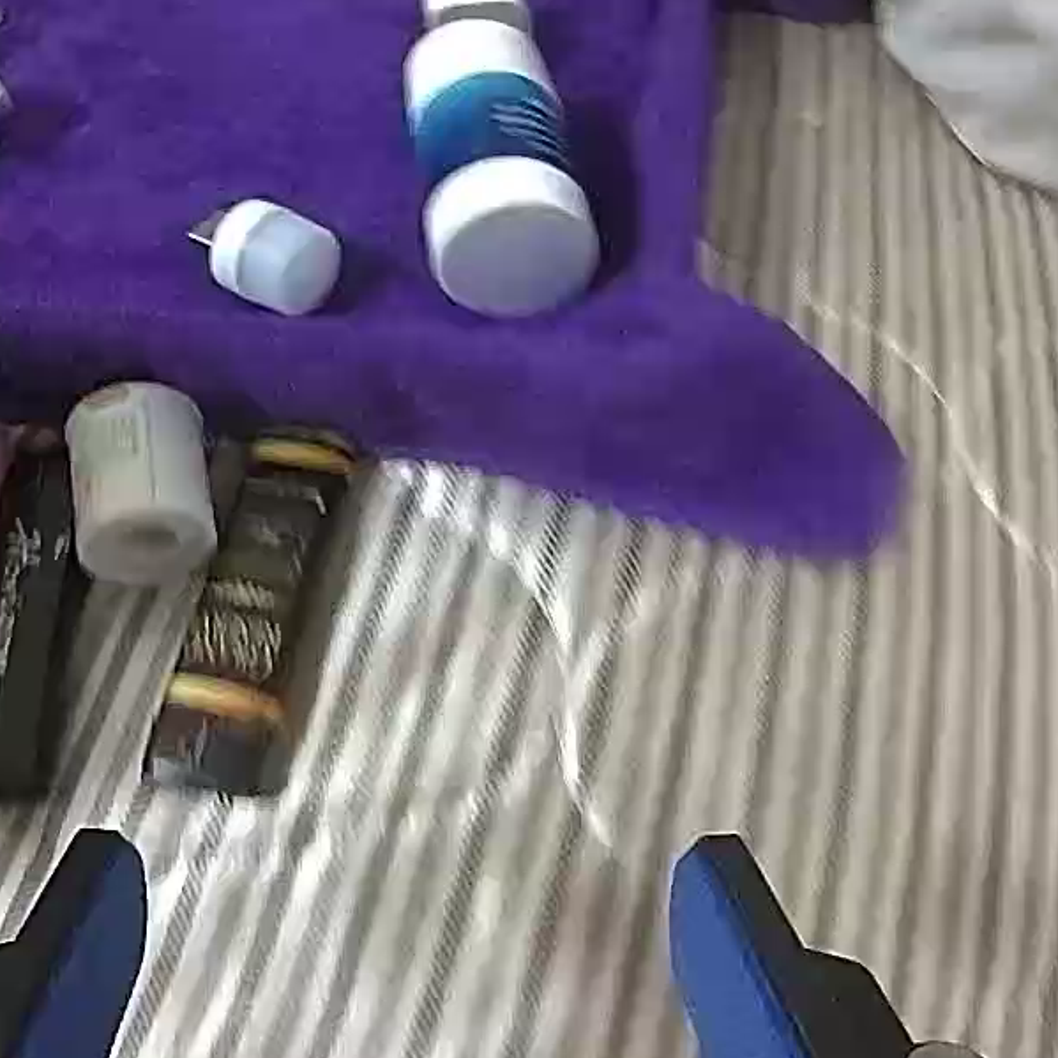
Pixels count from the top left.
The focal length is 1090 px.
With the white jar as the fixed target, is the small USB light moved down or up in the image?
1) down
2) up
1
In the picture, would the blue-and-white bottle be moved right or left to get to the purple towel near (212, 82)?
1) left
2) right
1
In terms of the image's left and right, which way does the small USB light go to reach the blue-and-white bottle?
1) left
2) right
2
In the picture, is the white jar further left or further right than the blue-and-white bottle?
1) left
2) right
1
